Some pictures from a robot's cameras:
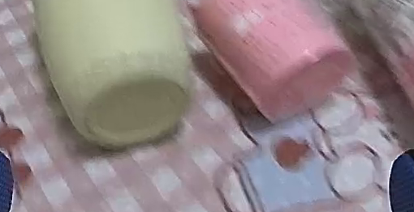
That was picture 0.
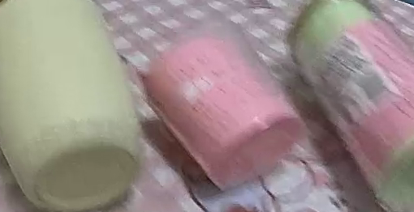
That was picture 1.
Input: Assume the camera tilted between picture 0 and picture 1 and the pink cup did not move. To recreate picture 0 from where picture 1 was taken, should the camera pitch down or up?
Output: down
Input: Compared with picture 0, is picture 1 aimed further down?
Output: no
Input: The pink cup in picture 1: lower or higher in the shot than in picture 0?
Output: lower
